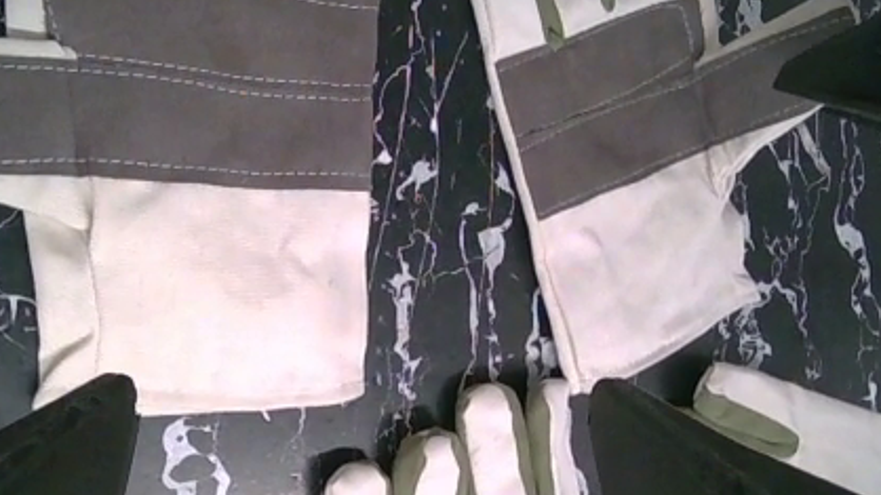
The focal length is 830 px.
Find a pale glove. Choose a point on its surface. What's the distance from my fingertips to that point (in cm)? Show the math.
Where the fingertips would meet: pixel (361, 395), depth ≈ 14.9 cm
Pale glove: pixel (631, 121), depth ≈ 38.8 cm
Forward = object depth - fingertip depth = 38.8 - 14.9 = 23.9 cm
Right of the fingertips ≈ 12.6 cm
Down from the fingertips ≈ -9.9 cm
Straight-line distance = sqrt(forward^2 + right^2 + down^2) = sqrt(23.9^2 + 12.6^2 + (-9.9)^2) = 28.8 cm
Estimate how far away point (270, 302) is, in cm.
31.5
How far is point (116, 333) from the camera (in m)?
0.294
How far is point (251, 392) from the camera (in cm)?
32.0
